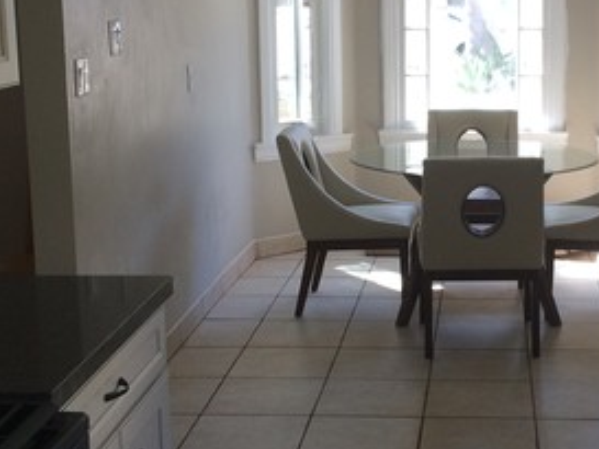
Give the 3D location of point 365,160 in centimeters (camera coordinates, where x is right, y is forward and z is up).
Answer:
(30, 554, 29)

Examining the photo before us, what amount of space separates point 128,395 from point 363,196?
142 inches

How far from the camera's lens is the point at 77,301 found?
8.42 feet

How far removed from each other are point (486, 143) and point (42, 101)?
277 cm

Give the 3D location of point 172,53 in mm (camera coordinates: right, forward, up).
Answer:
(-525, 5142, 717)

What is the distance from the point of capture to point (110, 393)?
7.53 ft

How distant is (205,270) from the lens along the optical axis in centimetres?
567

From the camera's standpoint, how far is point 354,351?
4.97 m

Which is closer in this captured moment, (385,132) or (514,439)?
(514,439)

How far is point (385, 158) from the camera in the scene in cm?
558

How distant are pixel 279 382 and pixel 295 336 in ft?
1.98

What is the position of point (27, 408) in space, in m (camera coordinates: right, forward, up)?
(-0.42, 1.99, -0.29)

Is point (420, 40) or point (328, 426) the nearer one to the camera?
point (328, 426)

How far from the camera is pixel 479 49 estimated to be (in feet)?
22.7

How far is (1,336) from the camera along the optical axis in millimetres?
2359

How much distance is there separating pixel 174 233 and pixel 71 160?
4.07ft

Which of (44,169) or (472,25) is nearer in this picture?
(44,169)

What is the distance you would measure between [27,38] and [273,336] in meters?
1.88

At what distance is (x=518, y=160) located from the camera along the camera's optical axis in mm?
4665

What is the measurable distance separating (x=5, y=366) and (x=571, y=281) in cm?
425

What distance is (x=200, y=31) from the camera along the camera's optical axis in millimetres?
5584
